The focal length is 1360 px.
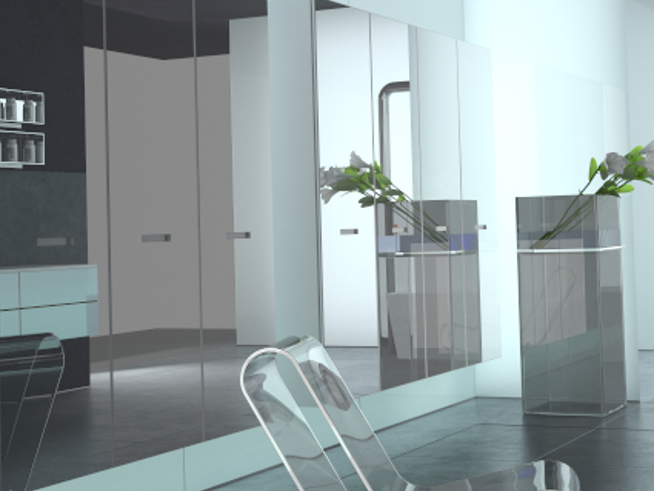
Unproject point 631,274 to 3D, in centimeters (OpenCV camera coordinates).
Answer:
(220, 21, 982)

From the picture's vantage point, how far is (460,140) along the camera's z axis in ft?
30.1

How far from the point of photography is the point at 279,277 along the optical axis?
24.5ft

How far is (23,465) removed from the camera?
204 inches

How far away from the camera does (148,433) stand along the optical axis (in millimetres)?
5899

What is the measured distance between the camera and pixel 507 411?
9.56m

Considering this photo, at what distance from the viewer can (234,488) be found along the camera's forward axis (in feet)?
23.2

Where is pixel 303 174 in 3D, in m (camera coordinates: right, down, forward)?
(-0.12, -0.38, 7.38)

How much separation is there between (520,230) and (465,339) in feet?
2.82

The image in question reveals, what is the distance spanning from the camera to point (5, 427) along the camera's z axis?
16.7 ft

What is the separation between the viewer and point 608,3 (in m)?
9.84

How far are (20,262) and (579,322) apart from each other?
494 cm

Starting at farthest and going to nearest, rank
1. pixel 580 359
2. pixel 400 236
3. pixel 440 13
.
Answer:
1. pixel 440 13
2. pixel 580 359
3. pixel 400 236

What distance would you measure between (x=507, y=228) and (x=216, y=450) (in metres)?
3.85

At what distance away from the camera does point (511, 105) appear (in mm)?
10203

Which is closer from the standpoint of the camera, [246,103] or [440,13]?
[246,103]

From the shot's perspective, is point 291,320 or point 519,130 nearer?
point 291,320

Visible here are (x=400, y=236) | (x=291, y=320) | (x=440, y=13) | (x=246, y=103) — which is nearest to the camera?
(x=246, y=103)

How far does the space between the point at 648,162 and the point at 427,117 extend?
5.07 feet

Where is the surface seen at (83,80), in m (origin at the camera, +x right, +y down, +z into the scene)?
(-0.98, -0.67, 5.53)

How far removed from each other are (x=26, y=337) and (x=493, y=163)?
5.16 meters

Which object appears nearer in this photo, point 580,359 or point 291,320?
point 291,320

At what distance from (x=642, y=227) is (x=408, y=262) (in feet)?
19.4
